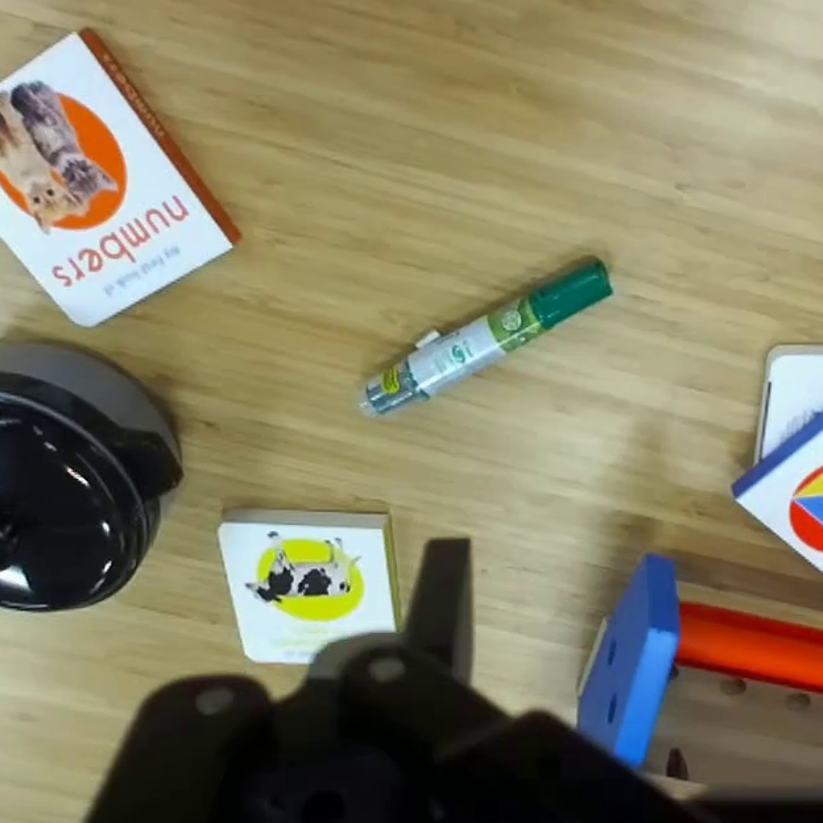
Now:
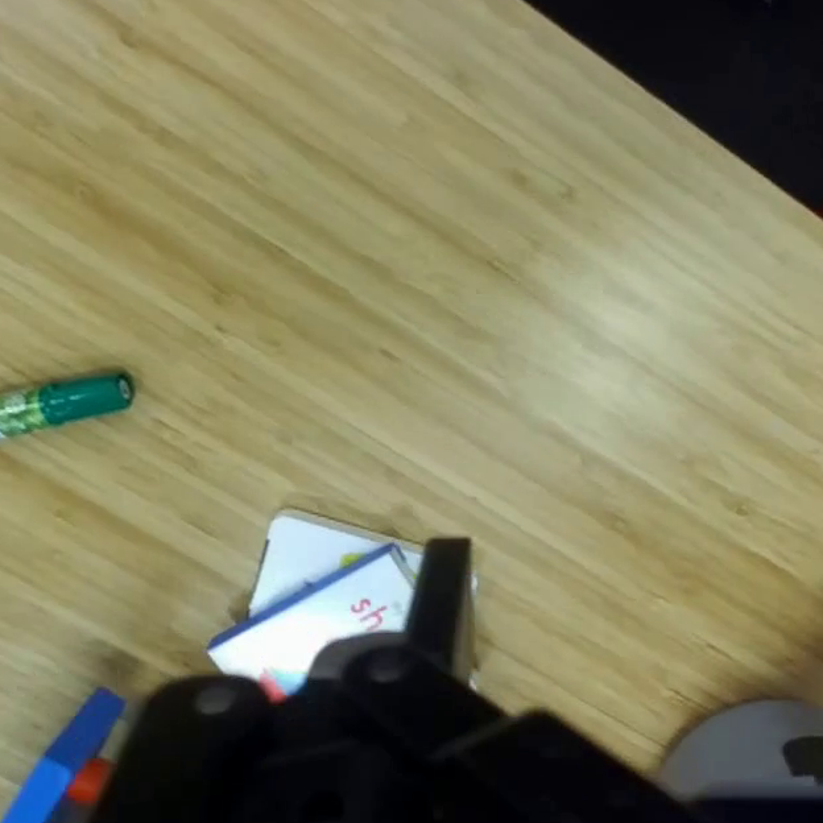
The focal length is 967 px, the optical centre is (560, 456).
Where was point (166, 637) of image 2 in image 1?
[678, 494]
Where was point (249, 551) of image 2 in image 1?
[745, 397]
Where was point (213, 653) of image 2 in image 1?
[740, 498]
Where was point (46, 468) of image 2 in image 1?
[540, 371]
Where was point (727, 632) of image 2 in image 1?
out of view
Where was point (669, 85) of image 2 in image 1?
out of view
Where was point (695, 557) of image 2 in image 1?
out of view
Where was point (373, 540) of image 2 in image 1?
out of view
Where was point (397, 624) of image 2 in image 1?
out of view
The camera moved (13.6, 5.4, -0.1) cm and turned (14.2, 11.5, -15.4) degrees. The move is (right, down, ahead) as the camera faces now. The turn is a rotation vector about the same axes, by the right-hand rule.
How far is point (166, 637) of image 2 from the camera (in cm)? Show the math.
Same point in image 1: (678, 494)
Lens distortion: small
Corrected for the turn = (678, 494) rotated by (-14.2, -11.5, 15.4) degrees = (437, 744)
Parallax in x = 437 − 166 = 271 px
Pixels from centre = 437 − 560 = -123 px
Depth = (focal length × move right − pixels from centre × move ahead) / parallax = (967 × 13.6 − (-123) × (-0.1)) / 271 = (13151.2 − 12.3) / 271 = 13138.9 / 271 = 48.5 cm
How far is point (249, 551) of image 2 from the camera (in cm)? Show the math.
Same point in image 1: (745, 397)
Lens distortion: small
Corrected for the turn = (745, 397) rotated by (-14.2, -11.5, 15.4) degrees = (528, 661)
Parallax in x = 528 − 249 = 279 px
Pixels from centre = 528 − 560 = -32 px
Depth = (focal length × move right − pixels from centre × move ahead) / parallax = (967 × 13.6 − (-32) × (-0.1)) / 279 = (13151.2 − 3.2) / 279 = 13148 / 279 = 47.1 cm
